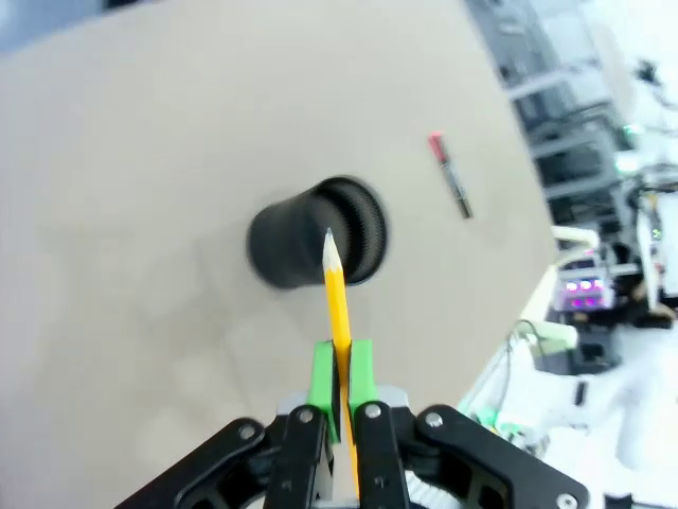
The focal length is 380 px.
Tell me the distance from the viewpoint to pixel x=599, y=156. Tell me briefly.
Depth: 213.7 cm.

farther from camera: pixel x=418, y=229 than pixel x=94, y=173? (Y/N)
Y

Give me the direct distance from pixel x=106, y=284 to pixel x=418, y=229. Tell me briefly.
Somewhere around 35.6 cm.

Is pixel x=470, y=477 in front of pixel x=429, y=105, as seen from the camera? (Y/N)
Y

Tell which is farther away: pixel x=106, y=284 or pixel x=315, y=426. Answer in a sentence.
The more distant is pixel x=106, y=284.

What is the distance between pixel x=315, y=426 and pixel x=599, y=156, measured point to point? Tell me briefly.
Straight line: 279.2 cm.

